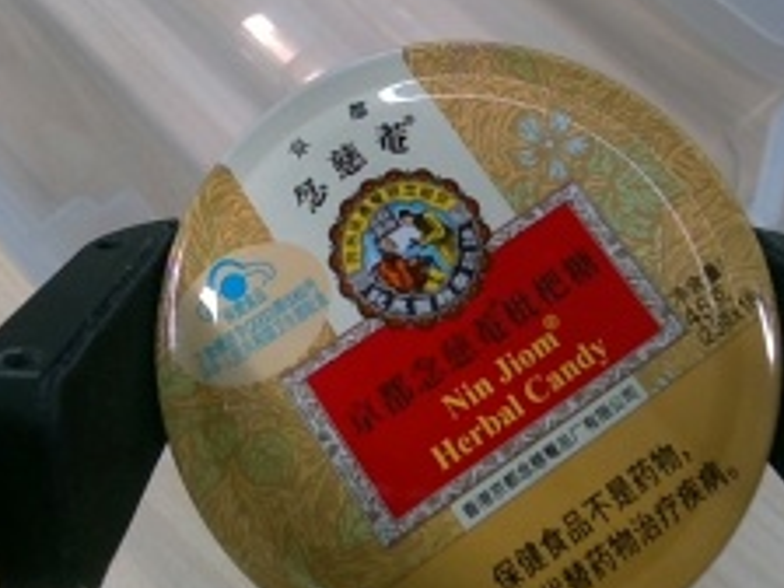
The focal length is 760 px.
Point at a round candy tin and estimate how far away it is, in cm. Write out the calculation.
Location: (467, 358)
Opposite edges: (162, 334), (775, 334)
Apparent span = 775 - 162 = 613 px
Physical span ≈ 5.8 cm
Distance = focal length * physical span / apparent span = 760 * 5.8 / 613 = 7.2 cm
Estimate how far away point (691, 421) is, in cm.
6.9
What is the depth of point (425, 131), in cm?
7.6
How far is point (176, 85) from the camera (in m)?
0.260
